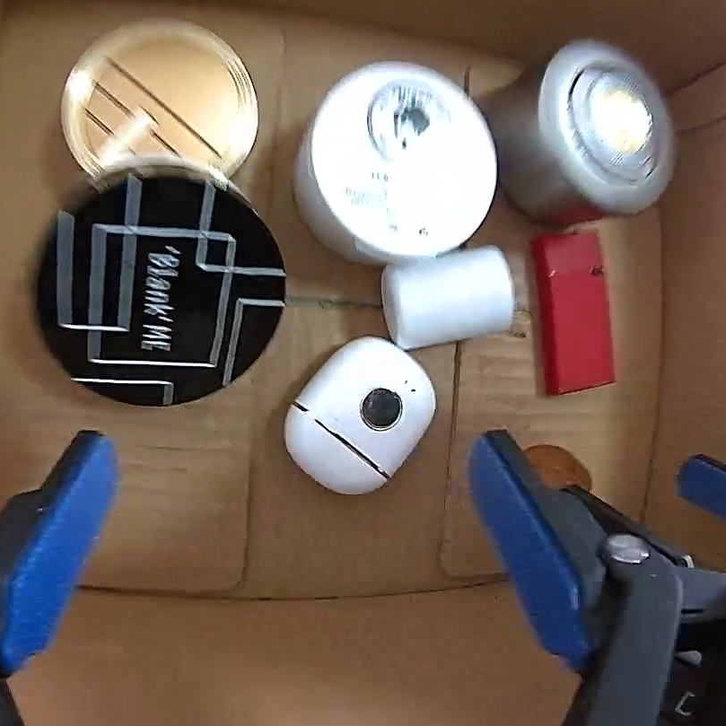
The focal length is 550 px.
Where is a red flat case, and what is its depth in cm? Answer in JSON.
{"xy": [574, 310], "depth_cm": 21.2}
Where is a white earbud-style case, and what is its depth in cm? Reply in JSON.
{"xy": [361, 415], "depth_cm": 18.3}
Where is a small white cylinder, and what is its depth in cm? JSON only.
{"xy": [449, 297], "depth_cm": 18.6}
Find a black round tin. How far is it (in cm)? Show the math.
Location: (161, 288)
Opposite edges: (32, 286), (285, 286)
Size in the image = 285 - 32 = 253 px
Actual size: about 7.3 cm
Depth = focal length * actual size / size in the image = 550 * 7.3 / 253 = 15.9 cm
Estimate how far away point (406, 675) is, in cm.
13.8
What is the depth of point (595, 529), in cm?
7.5
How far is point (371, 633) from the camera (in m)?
0.166
